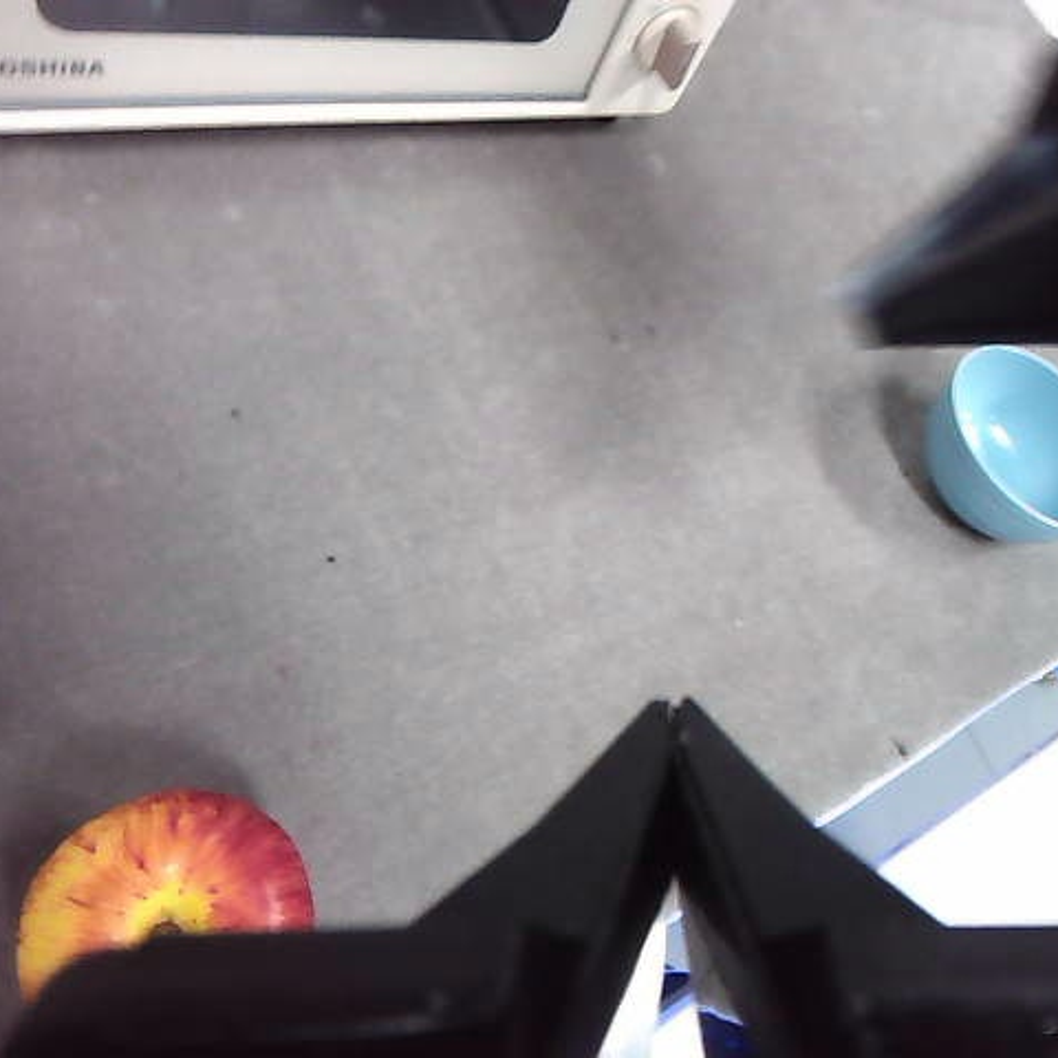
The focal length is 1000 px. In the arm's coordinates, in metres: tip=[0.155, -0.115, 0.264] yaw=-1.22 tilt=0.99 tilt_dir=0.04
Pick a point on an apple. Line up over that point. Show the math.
Apple: pixel (164, 880)
Where the gripper would land: (336, 1015)
Gap right in the image ≈ -0.058 m
Gap up in the image ≈ 0.021 m
Image right, in the arm's axes = (cos(yaw), sin(yaw)) = (cos(-1.22), sin(-1.22)) = (0.344, -0.939)
Image up, in the arm's axes = (-sin(yaw), cos(yaw)) = (0.939, 0.344)
Move = gap right × image right + gap up × image up = -0.058 × (0.344, -0.939) + 0.021 × (0.939, 0.344) = (0.000, 0.062) m
Target = tip + move = (0.155, -0.115) + (0.000, 0.062) = (0.155, -0.053) m
Length of the move = √(0.000² + 0.062²) = 0.062 m
Lined up already (within 0.02 m)? 0.062 ≥ 0.02, so no
